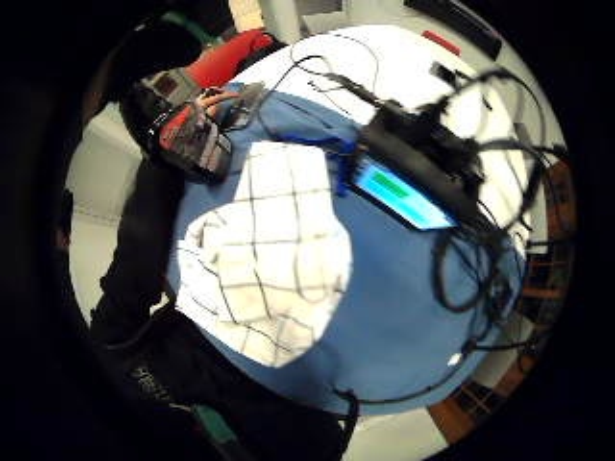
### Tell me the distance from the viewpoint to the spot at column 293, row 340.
6.5 inches

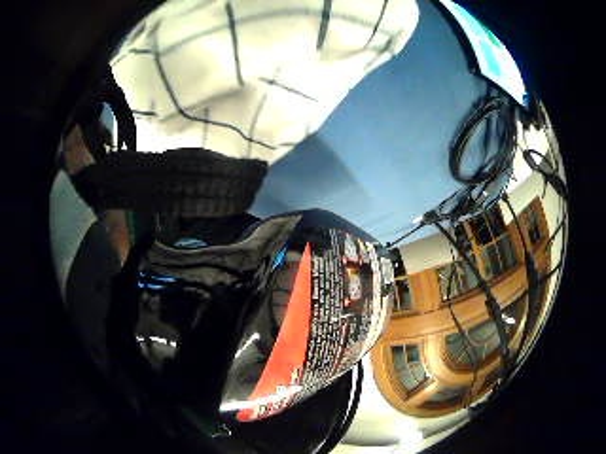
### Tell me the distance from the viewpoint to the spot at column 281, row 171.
6.2 inches

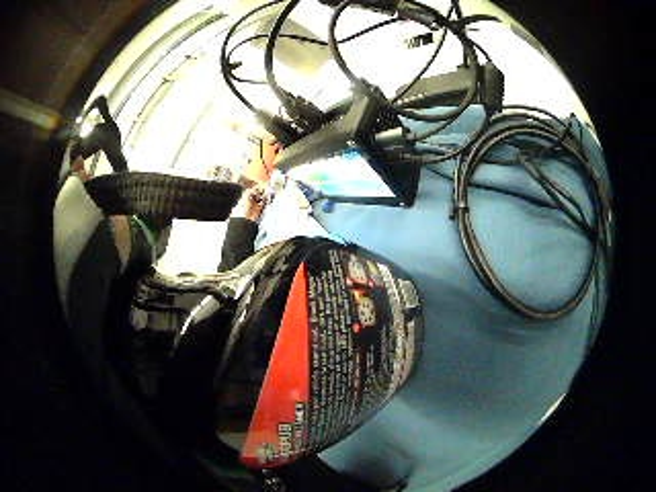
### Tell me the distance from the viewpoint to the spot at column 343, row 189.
6.4 inches

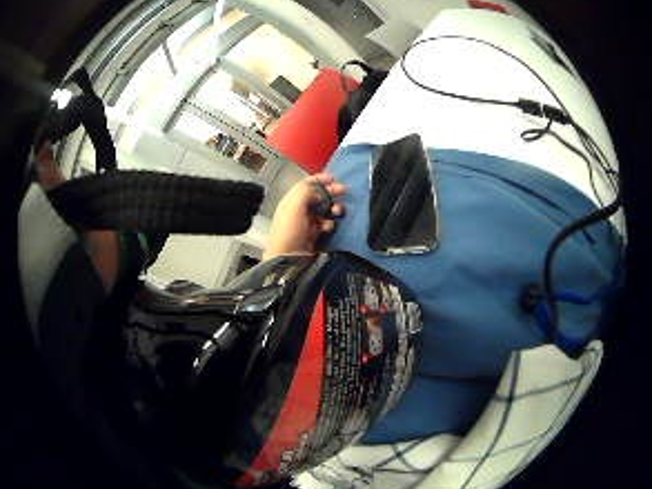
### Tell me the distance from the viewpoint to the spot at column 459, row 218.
4.2 inches

